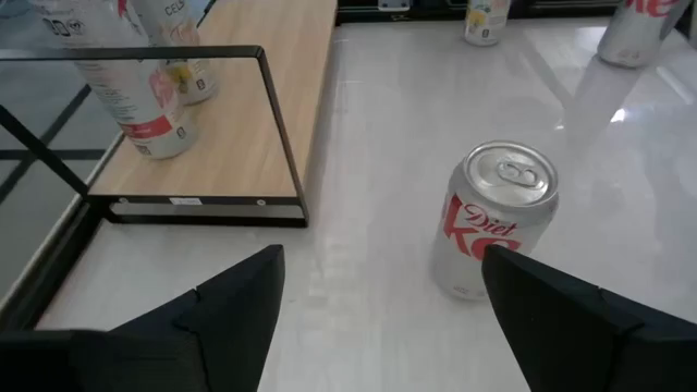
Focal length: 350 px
From the viewpoint of this shot, is the Diet Coke can at (496, 222) under 8.5 centimetres away? no
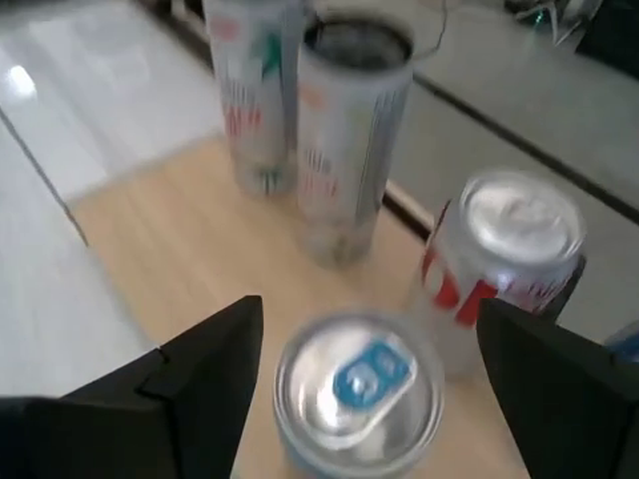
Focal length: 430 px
From the viewpoint of this shot, is the spot at (180, 373) under 3.7 centimetres away? no
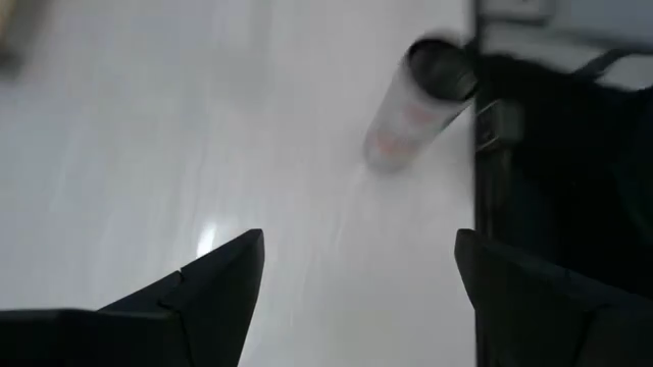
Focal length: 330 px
From the viewpoint of this shot, is the spot at (566, 117) under 20 centimetres away? no
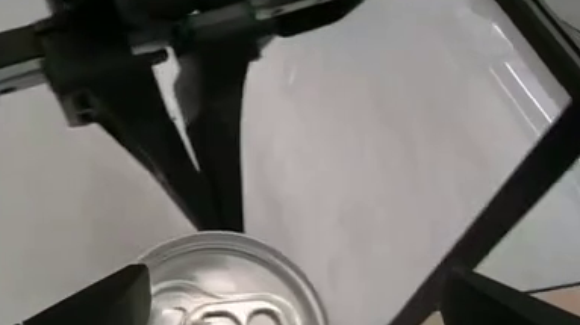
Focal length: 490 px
From the viewpoint of this shot, is the spot at (26, 232) under 10 centimetres away? no
